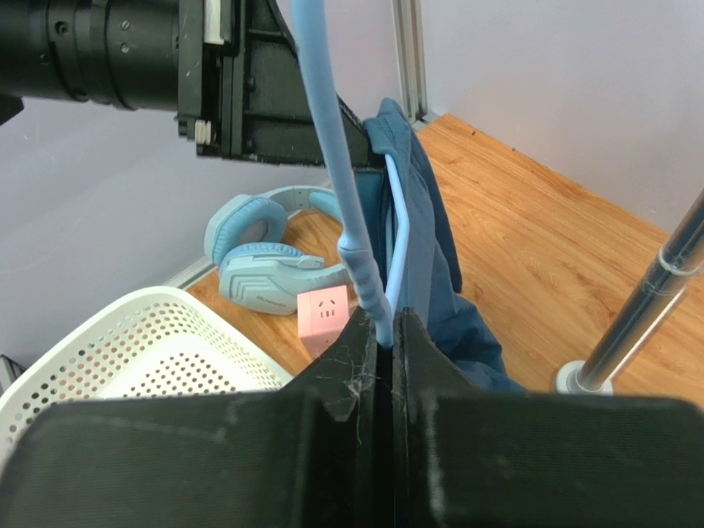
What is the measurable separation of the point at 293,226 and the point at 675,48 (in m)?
0.51

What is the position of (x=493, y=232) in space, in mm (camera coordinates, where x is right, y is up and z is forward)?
(196, 44, 636)

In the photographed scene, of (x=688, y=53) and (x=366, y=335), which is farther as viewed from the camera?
(x=688, y=53)

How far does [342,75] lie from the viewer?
0.73m

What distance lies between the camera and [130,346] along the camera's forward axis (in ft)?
1.94

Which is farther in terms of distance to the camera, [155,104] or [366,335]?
[155,104]

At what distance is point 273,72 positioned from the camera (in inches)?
9.14

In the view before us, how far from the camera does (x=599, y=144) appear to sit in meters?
0.59

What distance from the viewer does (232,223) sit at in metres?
0.60

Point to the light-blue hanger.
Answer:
[338,143]

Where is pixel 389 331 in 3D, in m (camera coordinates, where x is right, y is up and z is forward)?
(0.010, -0.017, 0.118)

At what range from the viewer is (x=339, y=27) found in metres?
0.68

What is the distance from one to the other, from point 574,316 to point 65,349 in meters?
0.57

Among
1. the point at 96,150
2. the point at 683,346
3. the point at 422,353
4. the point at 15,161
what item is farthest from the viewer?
the point at 96,150

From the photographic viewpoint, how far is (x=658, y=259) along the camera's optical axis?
0.926 ft

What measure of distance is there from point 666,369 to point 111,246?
69.2cm

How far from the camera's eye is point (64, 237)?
60.9 cm

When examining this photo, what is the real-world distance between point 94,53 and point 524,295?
49.7 cm
